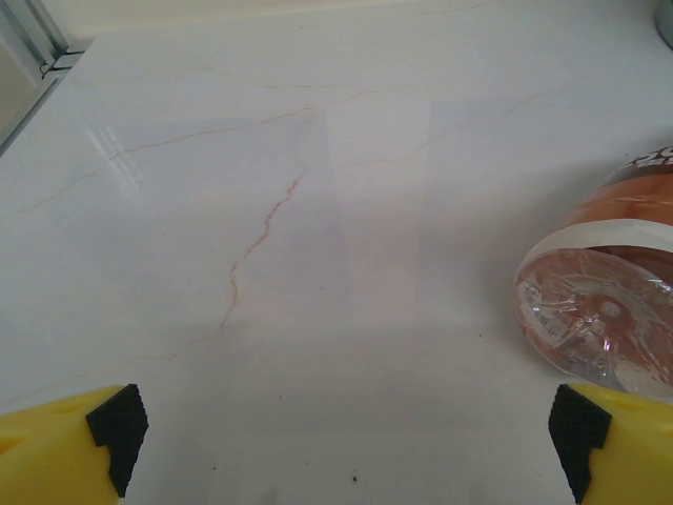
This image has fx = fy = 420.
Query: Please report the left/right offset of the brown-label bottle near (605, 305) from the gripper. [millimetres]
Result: 80 mm right.
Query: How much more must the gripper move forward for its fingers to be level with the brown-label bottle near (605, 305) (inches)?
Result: About 1.5 in.
